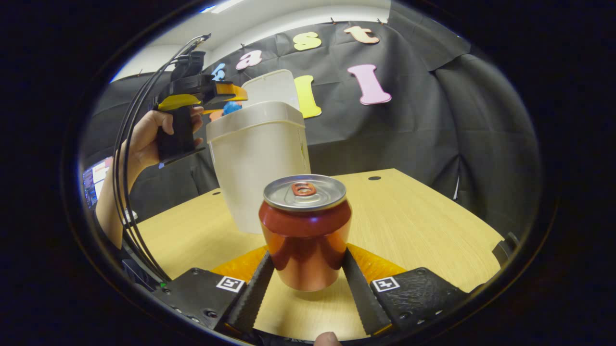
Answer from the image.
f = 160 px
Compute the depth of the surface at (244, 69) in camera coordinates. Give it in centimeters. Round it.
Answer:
Estimated at 78cm.
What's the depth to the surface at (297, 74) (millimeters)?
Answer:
Maybe 721mm.
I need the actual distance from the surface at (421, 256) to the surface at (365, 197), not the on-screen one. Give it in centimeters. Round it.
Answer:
Around 28cm.
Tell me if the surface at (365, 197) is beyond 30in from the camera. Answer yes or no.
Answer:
No
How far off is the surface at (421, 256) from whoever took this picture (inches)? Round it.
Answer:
Roughly 6in.
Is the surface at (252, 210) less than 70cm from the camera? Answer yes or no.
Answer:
Yes
